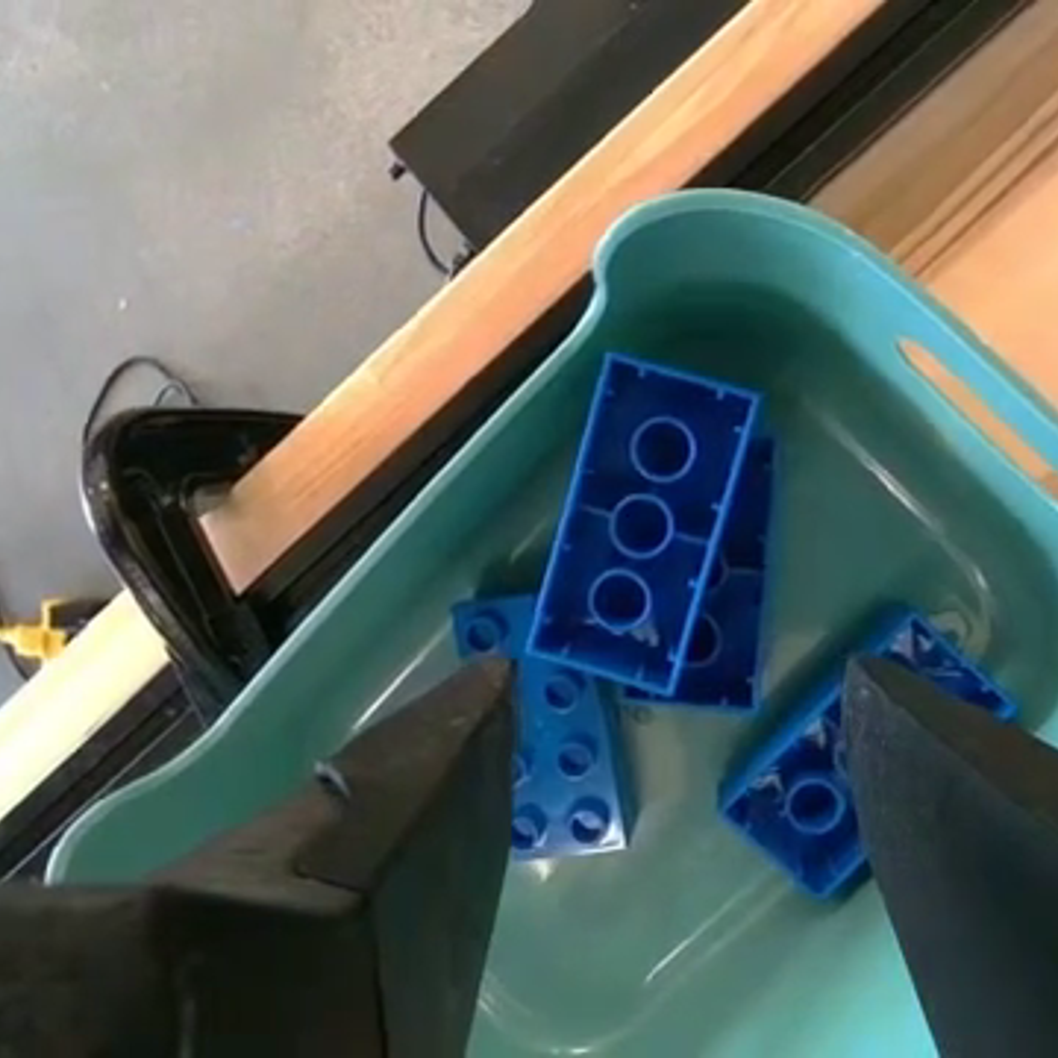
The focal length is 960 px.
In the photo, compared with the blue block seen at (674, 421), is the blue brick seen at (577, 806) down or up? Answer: Down.
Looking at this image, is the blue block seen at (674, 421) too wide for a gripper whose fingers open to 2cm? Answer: Yes.
